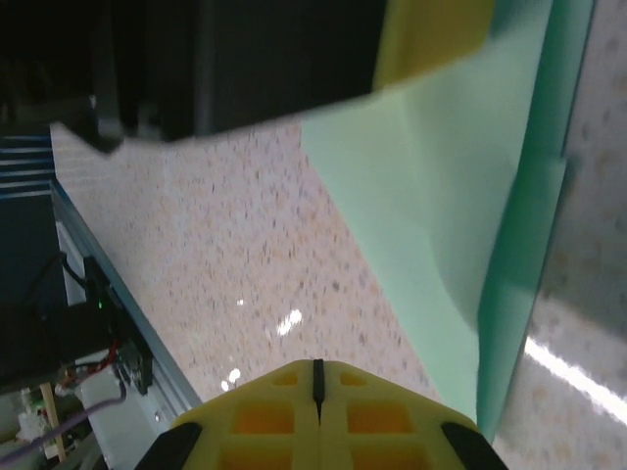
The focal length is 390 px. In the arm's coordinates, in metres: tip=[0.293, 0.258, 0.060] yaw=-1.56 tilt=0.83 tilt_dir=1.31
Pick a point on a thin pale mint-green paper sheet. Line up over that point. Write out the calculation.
Thin pale mint-green paper sheet: at (414, 161)
Going straight down, the gripper lands at: (436, 311)
Gap right in the picture ≈ -0.010 m
Gap up in the picture ≈ 0.049 m
Picture right, in the arm's axes = (cos(yaw), sin(yaw)) = (cos(-1.56), sin(-1.56)) = (0.011, -1.000)
Picture up, in the arm's axes = (-sin(yaw), cos(yaw)) = (1.000, 0.011)
Move = gap right * picture right + gap up * picture up = -0.010 * (0.011, -1.000) + 0.049 * (1.000, 0.011) = (0.049, 0.011) m
New position = tip + move = (0.293, 0.258) + (0.049, 0.011) = (0.342, 0.269) m
Length of the move = sqrt(0.049^2 + 0.011^2) = 0.050 m
Lined up before moving (within 0.02 m)? 0.050 >= 0.02, so no
